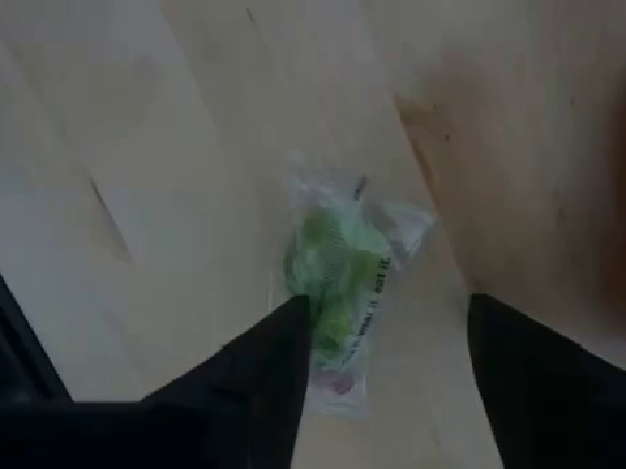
Operator: Which one's nearer, the spot at pixel (415, 442) or the spot at pixel (556, 205)?
Robot: spot at pixel (556, 205)
Operator: Which one's nearer, the spot at pixel (312, 138) or the spot at pixel (224, 293)?
Robot: spot at pixel (312, 138)
Operator: Which one's nearer, the spot at pixel (97, 296) or the green candy at (341, 279)?
Robot: green candy at (341, 279)
Operator: what depth is the spot at pixel (594, 226) at
[mm] Digits only.
Robot: 90
Operator: What's the camera's distance to the spot at pixel (164, 43)? [mm] Digits only.
Robot: 109
